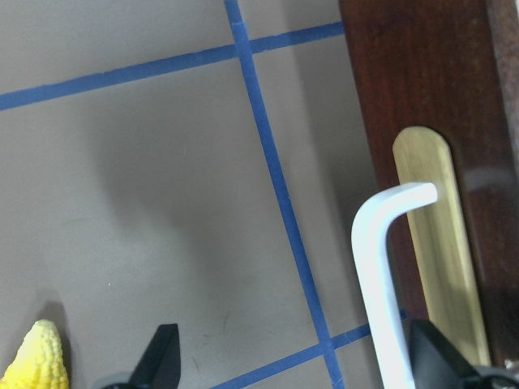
If the photo is flipped horizontally, on which side of the white handle at pixel (x=392, y=203) would the corn at pixel (x=36, y=368) appear: right or left? right
After mirroring the image left-to-right, which would appear higher, the white handle at pixel (x=392, y=203) or the corn at pixel (x=36, y=368)? the white handle
To shift a zoomed-in viewing window from the white handle at pixel (x=392, y=203) over to the corn at pixel (x=36, y=368), would the window move right or left? left
